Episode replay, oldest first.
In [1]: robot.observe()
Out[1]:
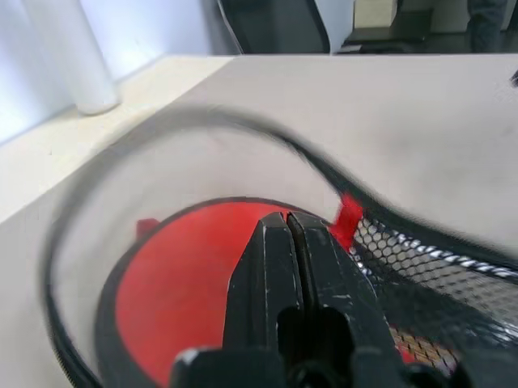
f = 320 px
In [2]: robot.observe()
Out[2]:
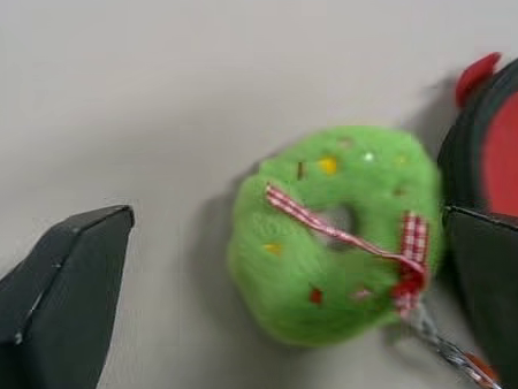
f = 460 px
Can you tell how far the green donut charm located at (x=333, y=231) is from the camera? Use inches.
Around 4.8 in.

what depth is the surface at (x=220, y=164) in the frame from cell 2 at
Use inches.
Around 5.8 in.

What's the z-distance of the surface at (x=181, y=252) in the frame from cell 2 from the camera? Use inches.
Around 5.1 in.

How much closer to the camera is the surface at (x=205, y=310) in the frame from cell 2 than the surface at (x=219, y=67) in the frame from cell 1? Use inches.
20.6 in.

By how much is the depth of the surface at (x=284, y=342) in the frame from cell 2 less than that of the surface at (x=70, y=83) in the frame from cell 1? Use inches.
15.5 in.

